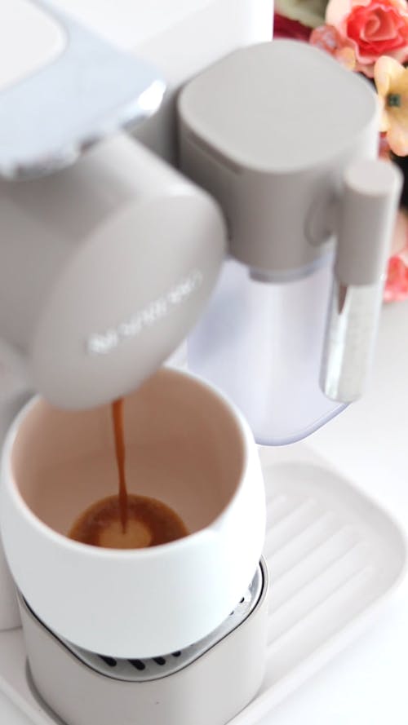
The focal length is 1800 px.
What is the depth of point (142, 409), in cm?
75.7
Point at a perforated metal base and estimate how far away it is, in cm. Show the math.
Position in the image: (154, 677)
Edges: (34, 687), (264, 660)
Span in pixels = √((264 - 34)² + (687 - 660)²) = 232 px
Real span ≈ 9.7 cm
Distance = focal length · real span / span in pixels = 1800 · 9.7 / 232 = 75.3 cm
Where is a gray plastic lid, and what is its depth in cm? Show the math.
Position in the image: (277, 107)
Edges: (179, 107), (374, 105)
Span in pixels = √((374 - 179)² + (107 - 105)²) = 195 px
Real span ≈ 7.0 cm
Distance = focal length · real span / span in pixels = 1800 · 7.0 / 195 = 64.6 cm
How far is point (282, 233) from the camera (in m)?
0.64
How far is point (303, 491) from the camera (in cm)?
88.8
